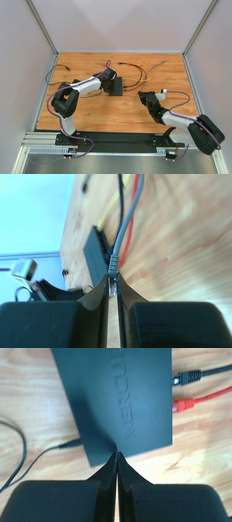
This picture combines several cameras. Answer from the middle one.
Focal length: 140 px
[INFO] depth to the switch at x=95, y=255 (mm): 334
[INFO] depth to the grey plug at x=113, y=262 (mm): 141
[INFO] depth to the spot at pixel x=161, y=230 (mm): 192
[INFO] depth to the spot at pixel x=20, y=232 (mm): 666
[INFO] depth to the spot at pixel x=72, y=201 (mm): 544
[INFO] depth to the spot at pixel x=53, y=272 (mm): 861
